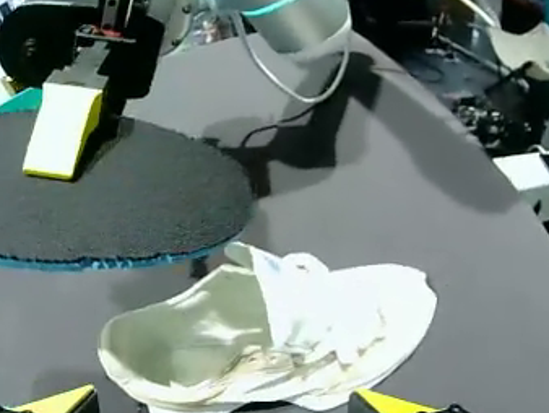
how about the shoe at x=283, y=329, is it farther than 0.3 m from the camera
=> No.
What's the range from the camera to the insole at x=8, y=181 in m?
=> 0.101 m.
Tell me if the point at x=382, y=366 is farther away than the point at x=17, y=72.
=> Yes.
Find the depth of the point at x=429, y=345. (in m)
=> 0.288 m.
